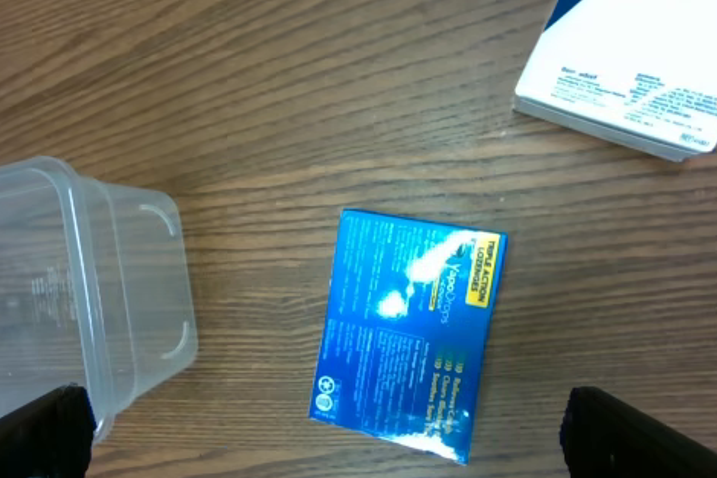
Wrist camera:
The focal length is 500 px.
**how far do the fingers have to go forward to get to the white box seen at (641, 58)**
Roughly 14.1 cm.

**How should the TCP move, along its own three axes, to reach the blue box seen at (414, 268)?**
The gripper should go 4.4 cm to the right, 4.4 cm down and 14.0 cm forward.

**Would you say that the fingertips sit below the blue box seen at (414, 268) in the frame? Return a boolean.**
True.

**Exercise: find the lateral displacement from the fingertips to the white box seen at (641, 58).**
Looks like 13.0 cm to the right.

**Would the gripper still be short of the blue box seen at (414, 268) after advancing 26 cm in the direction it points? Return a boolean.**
False

